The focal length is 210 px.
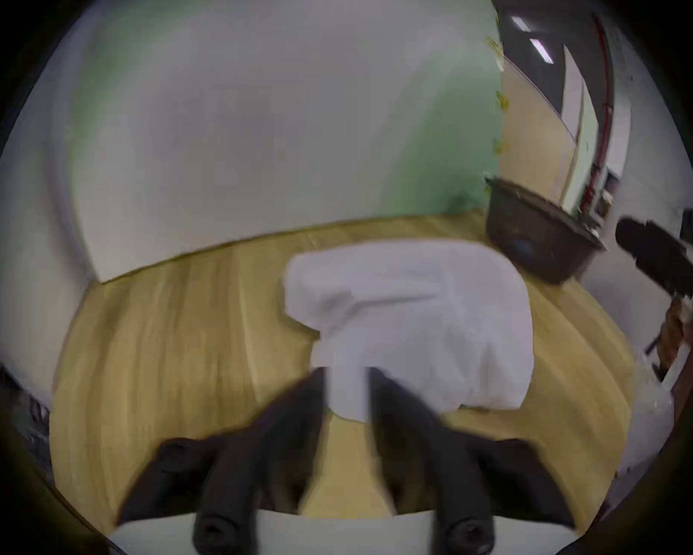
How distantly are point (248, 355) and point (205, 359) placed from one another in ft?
0.171

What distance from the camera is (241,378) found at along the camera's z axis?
17.8 cm

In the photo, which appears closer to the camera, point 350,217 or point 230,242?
point 230,242

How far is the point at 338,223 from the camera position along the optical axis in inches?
17.21

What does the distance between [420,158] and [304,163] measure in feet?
0.906

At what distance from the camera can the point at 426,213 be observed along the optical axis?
0.533 meters

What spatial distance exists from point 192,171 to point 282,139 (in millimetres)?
162

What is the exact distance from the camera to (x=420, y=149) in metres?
0.422

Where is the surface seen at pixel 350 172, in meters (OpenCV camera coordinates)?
(0.008, -0.209, 0.390)

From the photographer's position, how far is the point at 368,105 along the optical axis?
32.5 centimetres

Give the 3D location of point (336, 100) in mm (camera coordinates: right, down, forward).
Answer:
(-18, -320, 300)

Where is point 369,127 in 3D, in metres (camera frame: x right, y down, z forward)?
(0.045, -0.296, 0.352)

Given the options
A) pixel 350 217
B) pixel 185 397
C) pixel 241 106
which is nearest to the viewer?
pixel 185 397

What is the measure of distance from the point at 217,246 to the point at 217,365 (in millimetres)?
248

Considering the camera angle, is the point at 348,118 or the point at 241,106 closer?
the point at 241,106

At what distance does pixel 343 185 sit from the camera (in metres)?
0.399

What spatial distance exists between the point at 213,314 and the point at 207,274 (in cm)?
9.0

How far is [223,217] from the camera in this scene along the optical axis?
1.080ft

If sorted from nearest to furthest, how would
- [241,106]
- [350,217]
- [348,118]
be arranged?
[241,106]
[348,118]
[350,217]

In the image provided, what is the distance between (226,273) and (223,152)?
20.1 centimetres

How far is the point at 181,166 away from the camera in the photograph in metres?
0.248

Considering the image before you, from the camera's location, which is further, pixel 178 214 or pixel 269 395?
pixel 178 214

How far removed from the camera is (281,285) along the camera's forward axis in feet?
0.935
